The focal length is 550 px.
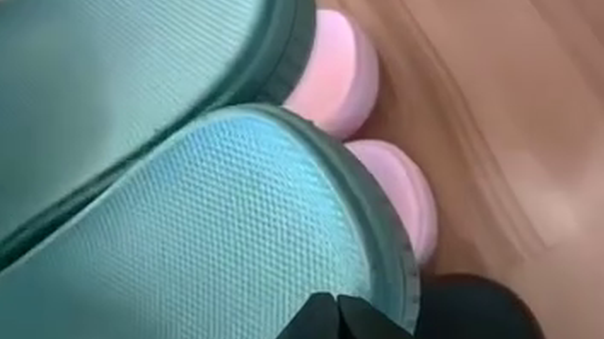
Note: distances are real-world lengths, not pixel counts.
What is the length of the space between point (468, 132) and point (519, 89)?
3.2 cm

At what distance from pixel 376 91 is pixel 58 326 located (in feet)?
0.69

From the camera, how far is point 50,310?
0.484ft

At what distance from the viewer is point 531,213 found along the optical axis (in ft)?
0.86

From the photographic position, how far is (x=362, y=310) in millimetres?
94

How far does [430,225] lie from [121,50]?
0.530 feet

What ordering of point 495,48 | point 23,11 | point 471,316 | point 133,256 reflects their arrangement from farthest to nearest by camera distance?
point 495,48 → point 471,316 → point 23,11 → point 133,256

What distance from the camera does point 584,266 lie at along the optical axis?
0.807 ft

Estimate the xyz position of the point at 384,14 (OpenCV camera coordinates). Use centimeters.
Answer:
(4.8, -8.9, 33.2)

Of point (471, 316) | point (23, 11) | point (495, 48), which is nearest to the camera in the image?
point (23, 11)

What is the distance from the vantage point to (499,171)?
0.28 meters

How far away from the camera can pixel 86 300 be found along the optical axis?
0.14m

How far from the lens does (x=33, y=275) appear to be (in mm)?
152

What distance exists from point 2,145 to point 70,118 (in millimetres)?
27

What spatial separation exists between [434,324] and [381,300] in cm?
15.5

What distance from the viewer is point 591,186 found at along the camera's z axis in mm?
255

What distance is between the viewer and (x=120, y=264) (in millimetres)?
143

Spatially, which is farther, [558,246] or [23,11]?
[558,246]

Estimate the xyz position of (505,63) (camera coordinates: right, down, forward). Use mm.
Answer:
(104, -53, 290)

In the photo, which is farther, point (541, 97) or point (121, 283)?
point (541, 97)

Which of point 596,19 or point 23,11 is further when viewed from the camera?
point 596,19

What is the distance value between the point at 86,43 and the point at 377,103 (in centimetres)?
18.0

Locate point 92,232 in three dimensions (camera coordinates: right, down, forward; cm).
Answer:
(-5.7, 1.7, 14.8)
